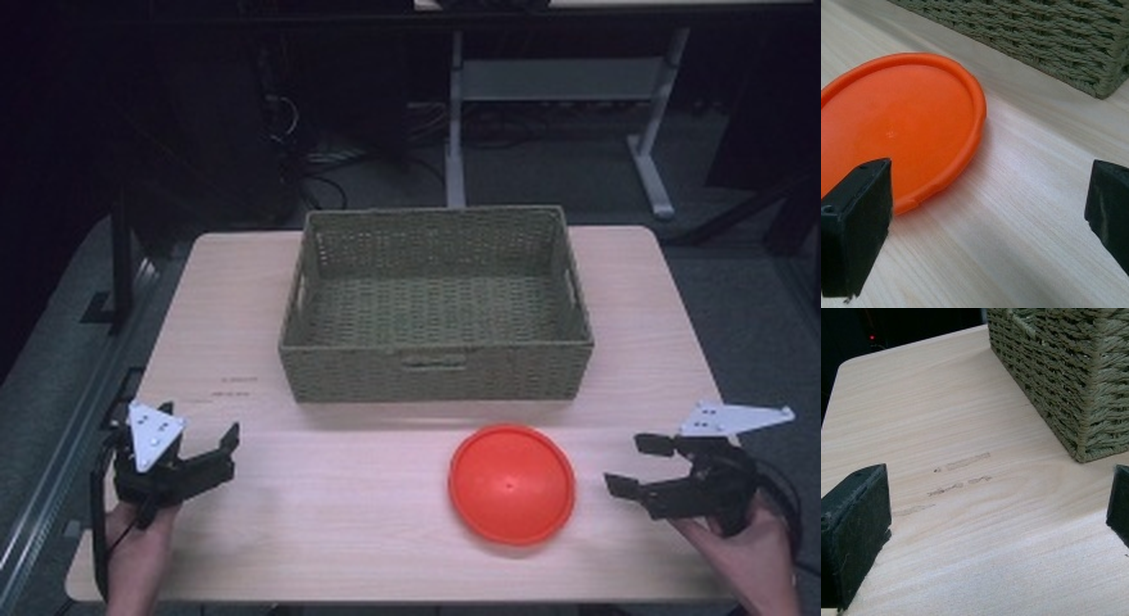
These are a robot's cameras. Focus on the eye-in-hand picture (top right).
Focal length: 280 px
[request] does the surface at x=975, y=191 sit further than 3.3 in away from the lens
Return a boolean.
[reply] True
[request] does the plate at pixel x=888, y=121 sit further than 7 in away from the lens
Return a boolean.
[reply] True
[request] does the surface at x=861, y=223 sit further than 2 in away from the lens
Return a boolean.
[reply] True
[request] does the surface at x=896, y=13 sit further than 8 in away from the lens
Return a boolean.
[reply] True
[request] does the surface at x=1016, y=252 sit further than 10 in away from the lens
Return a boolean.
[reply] False
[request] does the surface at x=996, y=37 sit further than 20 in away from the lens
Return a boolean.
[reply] False
